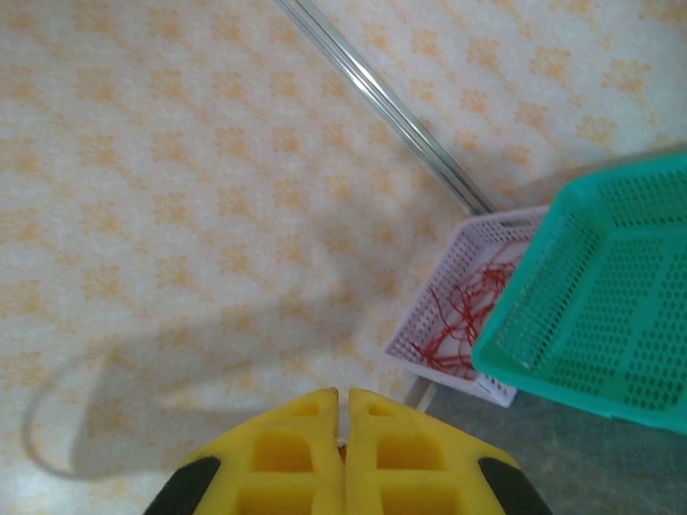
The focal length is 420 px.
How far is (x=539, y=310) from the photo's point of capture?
60.4 centimetres

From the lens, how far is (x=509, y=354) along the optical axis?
0.578 m

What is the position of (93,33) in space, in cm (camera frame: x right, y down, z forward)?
(-36.1, -31.4, 59.2)

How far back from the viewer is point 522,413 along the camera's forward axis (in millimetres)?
575

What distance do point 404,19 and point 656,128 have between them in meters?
0.384

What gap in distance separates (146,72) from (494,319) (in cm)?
62.1

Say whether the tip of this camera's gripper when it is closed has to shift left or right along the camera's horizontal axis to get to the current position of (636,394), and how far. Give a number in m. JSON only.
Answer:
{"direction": "right", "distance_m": 0.331}

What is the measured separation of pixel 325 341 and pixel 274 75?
1.527ft

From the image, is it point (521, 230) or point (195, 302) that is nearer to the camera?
point (195, 302)

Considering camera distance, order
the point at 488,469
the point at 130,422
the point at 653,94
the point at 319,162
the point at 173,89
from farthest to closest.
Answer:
the point at 319,162
the point at 173,89
the point at 130,422
the point at 653,94
the point at 488,469

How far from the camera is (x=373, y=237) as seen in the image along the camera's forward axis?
78.6cm

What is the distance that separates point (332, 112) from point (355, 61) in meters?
0.099

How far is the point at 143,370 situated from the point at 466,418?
0.487 meters

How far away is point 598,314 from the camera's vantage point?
582 mm

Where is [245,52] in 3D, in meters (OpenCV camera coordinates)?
(-0.169, -0.333, 0.688)

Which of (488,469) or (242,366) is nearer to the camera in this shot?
(488,469)

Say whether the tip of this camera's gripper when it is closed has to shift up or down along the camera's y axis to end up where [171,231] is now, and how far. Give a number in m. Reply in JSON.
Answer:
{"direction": "up", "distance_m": 0.069}

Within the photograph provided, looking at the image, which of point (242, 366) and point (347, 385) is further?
point (347, 385)

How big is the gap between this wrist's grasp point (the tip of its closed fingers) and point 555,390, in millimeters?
428

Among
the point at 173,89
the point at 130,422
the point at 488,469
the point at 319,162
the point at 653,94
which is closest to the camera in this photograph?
the point at 488,469

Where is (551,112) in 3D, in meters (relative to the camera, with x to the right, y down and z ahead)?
(0.303, -0.211, 0.620)

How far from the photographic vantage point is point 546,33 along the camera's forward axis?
1.744ft

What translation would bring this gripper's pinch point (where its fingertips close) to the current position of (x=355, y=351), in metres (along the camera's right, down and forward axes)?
(0.014, 0.141, 0.668)

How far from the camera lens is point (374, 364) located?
777 mm

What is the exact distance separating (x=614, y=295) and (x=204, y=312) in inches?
23.60

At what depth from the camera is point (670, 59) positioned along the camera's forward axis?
0.476 m

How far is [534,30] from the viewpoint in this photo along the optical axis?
0.537 m
